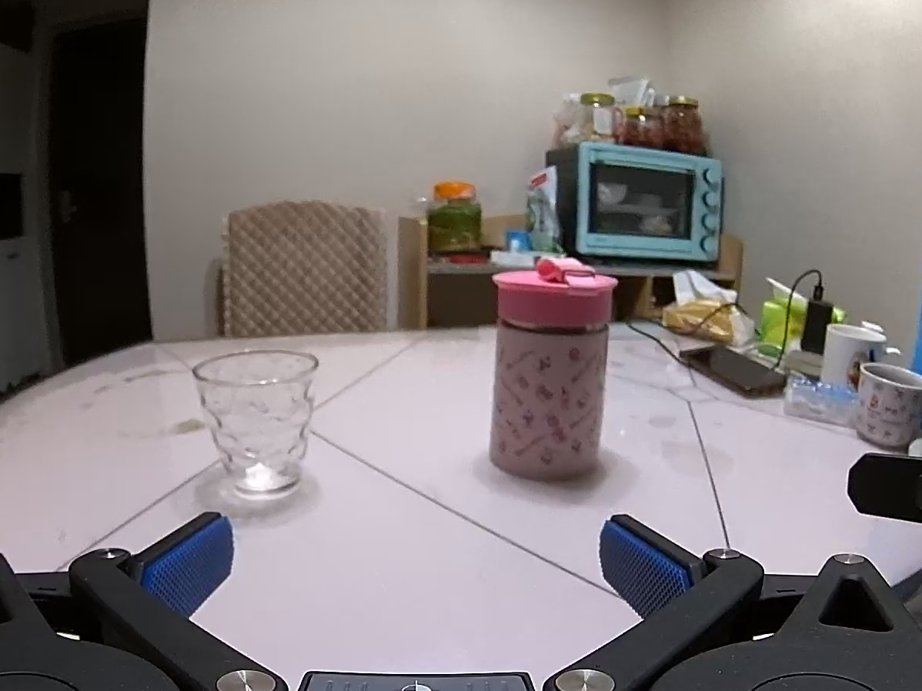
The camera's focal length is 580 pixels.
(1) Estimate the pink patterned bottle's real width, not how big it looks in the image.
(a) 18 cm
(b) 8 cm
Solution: (b)
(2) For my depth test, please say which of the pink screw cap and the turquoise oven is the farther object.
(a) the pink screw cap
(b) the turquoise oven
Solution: (b)
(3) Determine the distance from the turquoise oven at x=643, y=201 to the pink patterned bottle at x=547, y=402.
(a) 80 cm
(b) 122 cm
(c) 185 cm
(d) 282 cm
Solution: (b)
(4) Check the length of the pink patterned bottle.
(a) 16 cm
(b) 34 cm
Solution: (a)
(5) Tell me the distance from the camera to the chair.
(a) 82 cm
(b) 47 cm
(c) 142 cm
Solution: (c)
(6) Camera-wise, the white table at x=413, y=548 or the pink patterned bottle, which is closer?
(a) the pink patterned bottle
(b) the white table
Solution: (b)
